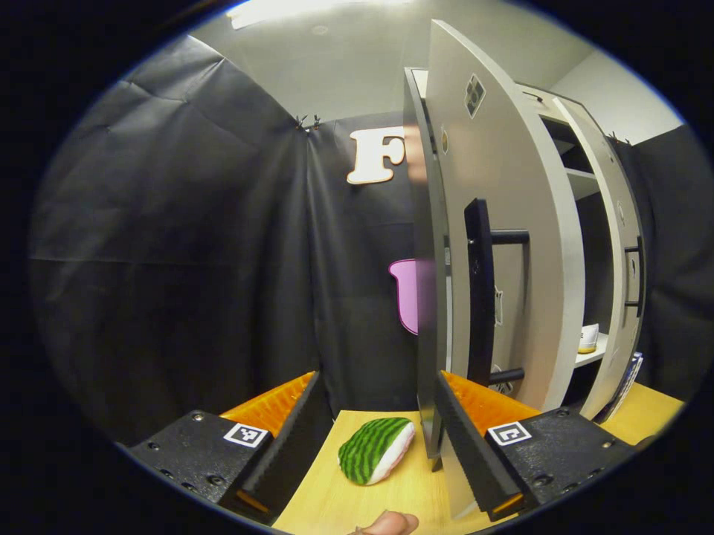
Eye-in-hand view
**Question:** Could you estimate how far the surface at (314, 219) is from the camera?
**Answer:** Maybe 33.9 inches.

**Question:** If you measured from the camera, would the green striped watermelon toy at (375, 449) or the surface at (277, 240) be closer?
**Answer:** The green striped watermelon toy at (375, 449) sits closer.

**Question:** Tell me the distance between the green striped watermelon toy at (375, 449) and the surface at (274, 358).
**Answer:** Looks like 15.8 inches.

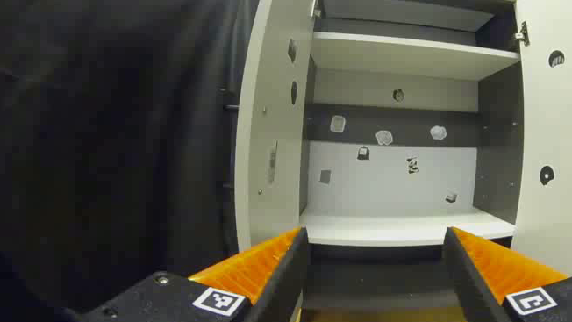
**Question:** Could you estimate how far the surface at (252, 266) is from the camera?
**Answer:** Maybe 4.8 inches.

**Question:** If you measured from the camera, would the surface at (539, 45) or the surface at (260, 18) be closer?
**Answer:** The surface at (260, 18) sits closer.

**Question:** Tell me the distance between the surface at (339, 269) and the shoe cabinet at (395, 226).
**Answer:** Looks like 9.9 inches.

